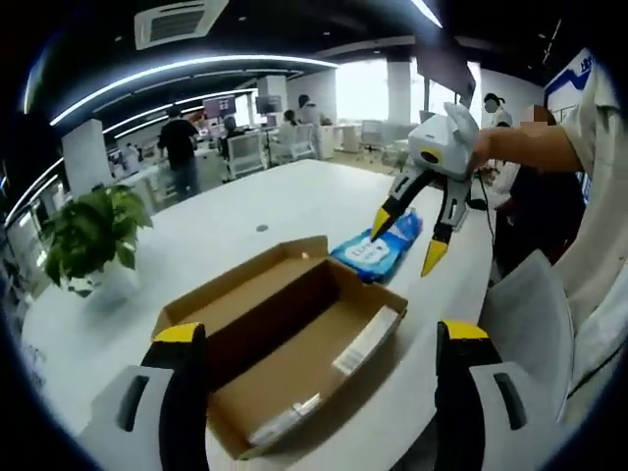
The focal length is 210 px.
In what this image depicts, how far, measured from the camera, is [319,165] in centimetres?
118.0

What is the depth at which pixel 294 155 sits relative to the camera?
120.78 inches

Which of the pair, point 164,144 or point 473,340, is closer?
point 473,340

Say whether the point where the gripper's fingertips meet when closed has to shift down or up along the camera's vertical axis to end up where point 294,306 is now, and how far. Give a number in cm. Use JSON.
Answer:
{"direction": "down", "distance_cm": 6.5}

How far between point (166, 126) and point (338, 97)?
15.098 feet

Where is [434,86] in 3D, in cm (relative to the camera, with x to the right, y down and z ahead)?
(251.7, -328.7, 323.9)

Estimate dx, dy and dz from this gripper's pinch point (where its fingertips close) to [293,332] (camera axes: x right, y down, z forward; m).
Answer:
(-0.043, 0.112, 0.191)

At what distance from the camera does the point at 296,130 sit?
287.9cm

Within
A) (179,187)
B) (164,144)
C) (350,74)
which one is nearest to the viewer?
(164,144)

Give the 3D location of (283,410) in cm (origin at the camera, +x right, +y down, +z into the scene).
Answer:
(-5.2, 23.8, 20.0)

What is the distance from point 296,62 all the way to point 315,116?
9.210 ft

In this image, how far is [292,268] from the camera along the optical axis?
367mm

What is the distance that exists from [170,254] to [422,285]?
68.3 centimetres

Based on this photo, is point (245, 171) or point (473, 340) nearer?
point (473, 340)

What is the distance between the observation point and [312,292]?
0.335 metres

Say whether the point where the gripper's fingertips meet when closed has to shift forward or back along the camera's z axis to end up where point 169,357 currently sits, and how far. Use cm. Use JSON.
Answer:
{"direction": "back", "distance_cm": 6.7}

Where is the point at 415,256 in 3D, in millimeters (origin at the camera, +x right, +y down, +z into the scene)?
(227, 54, 463)

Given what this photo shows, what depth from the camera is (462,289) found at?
1.173ft

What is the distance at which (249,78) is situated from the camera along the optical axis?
15.444 ft

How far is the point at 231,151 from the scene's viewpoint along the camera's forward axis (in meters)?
2.250

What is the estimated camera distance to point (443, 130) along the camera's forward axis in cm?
17.0

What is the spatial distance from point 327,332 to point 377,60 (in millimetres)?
5761

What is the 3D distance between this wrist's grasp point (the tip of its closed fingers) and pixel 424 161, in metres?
0.200

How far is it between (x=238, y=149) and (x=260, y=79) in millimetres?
4443

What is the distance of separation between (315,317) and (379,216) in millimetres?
203

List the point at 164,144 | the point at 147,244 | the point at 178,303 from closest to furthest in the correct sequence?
1. the point at 178,303
2. the point at 147,244
3. the point at 164,144

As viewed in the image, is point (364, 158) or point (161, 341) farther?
point (364, 158)
